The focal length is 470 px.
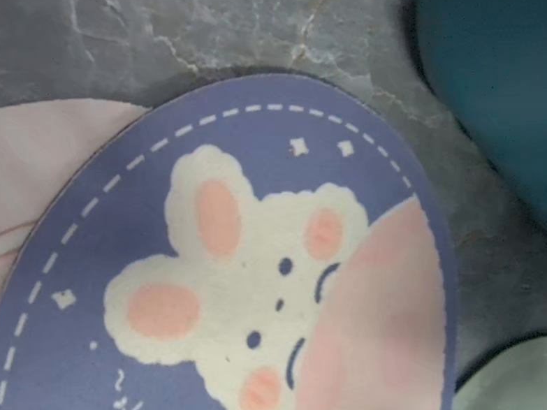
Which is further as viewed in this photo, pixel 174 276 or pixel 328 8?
pixel 328 8

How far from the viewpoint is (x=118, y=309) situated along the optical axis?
0.122 meters

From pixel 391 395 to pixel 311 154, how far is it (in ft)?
0.310

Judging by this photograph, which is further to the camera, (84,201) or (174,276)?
(174,276)

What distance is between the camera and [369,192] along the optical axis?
176mm

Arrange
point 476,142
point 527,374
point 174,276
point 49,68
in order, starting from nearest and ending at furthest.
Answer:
point 49,68
point 174,276
point 476,142
point 527,374

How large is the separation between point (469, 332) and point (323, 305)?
0.274 feet

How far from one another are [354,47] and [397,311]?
0.291ft

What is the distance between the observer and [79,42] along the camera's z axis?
0.109m

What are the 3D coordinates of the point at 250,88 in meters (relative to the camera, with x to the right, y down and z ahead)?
(-0.008, -0.032, 0.140)

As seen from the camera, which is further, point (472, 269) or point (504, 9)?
point (472, 269)

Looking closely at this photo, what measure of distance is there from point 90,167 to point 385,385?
0.446ft

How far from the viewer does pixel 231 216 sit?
0.140m

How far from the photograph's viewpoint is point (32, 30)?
101 millimetres

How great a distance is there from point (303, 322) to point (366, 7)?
0.322 ft

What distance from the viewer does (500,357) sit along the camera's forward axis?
0.239 metres

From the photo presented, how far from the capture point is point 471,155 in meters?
0.212

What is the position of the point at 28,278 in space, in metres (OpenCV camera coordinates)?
(-0.060, 0.017, 0.105)

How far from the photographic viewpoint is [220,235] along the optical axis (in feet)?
0.456

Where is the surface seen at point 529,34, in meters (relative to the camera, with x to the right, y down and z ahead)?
(0.063, -0.042, 0.150)

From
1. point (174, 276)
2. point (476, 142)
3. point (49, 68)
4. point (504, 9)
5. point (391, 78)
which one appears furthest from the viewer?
point (476, 142)

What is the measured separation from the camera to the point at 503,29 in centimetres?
15.4
